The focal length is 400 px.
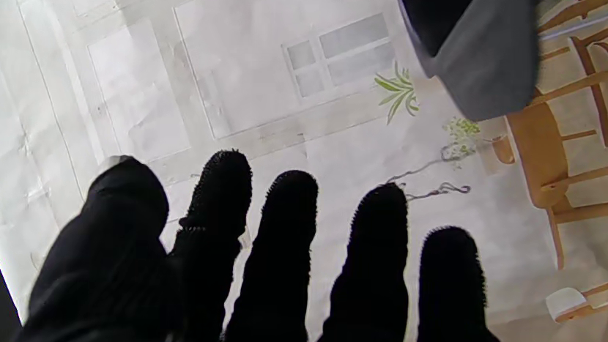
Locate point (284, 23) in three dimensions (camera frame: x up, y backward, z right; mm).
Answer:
(225, -606, -31)

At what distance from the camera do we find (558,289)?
0.630 metres

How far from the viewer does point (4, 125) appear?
2.195 feet

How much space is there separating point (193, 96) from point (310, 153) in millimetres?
207

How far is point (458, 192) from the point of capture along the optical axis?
2.017ft

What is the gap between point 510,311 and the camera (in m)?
0.639

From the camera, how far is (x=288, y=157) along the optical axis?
0.622 meters

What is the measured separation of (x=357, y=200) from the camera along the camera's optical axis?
0.622 metres

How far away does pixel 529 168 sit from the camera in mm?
609

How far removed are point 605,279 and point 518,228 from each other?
0.136 metres

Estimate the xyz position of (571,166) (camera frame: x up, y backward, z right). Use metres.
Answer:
(0.007, -0.608, 0.362)

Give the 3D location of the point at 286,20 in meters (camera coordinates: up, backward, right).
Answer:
(0.228, -0.606, -0.029)

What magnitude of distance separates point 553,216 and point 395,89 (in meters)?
0.280

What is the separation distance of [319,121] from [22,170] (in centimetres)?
55.3

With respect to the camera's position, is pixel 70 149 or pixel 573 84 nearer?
pixel 573 84

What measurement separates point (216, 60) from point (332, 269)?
1.219 feet

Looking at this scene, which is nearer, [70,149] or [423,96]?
[423,96]

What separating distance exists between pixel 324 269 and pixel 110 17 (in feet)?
1.760

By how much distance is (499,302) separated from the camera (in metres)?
0.636

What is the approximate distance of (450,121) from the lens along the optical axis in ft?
1.988
